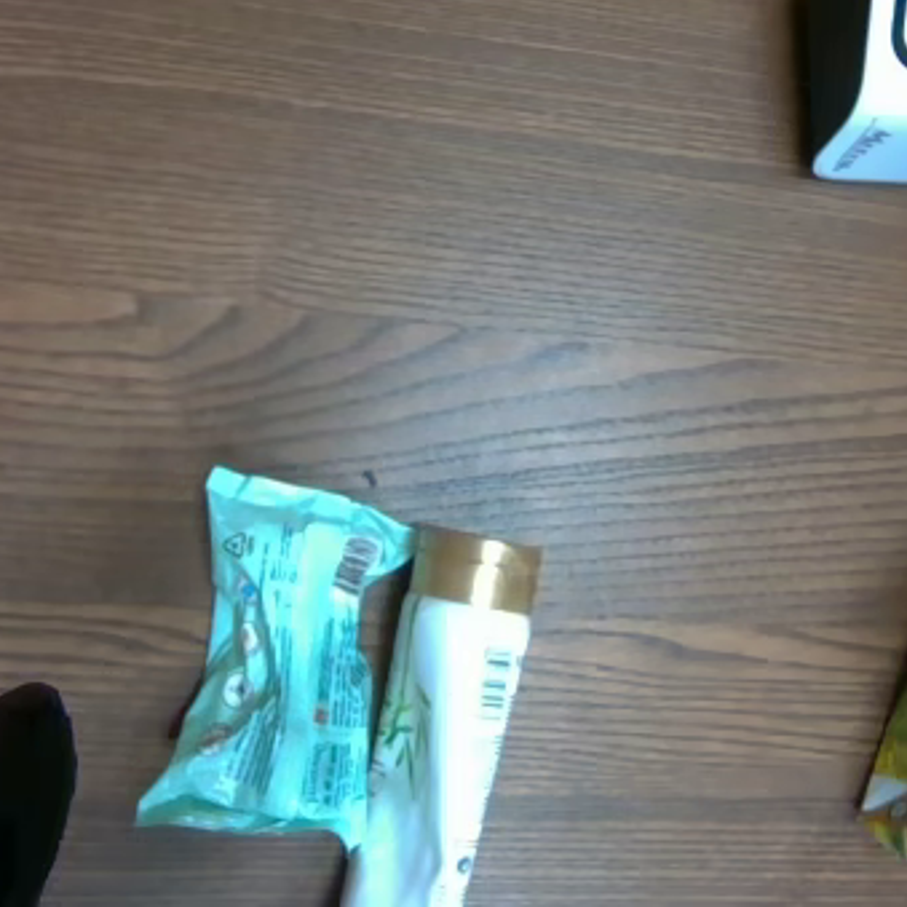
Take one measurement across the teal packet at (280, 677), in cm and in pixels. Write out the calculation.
Real size ~ 12.1 cm
Edges: (248, 829), (319, 494)
Apparent size = sqrt((319 - 248)**2 + (829 - 494)**2) = 342 px
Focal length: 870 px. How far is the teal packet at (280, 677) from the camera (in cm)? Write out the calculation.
Distance = focal length * real size / apparent size = 870 * 12.1 / 342 = 30.8 cm
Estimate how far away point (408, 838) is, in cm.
30.0
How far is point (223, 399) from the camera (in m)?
0.346
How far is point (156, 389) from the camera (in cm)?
34.1
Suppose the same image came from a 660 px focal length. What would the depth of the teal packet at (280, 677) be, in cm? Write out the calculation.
Distance = focal length * real size / apparent size = 660 * 12.1 / 342 = 23.4 cm
